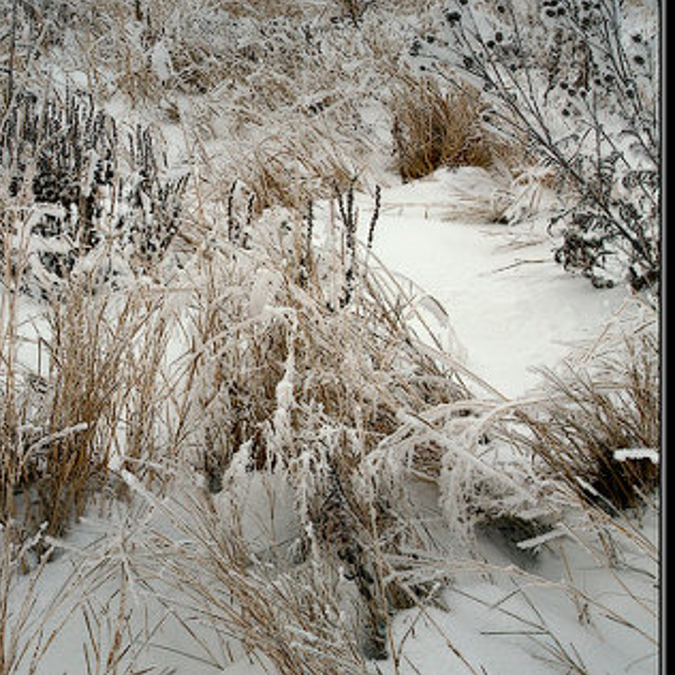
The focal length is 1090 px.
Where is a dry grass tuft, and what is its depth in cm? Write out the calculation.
Pixel: (601, 426)
Endpoints: (584, 500), (639, 332)
Apparent size = √((639 - 584)² + (500 - 332)²) = 177 px
Real size ≈ 33.3 cm
Depth = focal length × real size / apparent size = 1090 × 33.3 / 177 = 205.1 cm
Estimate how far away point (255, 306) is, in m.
2.249
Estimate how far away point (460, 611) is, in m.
1.840
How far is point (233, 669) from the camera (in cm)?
176.4
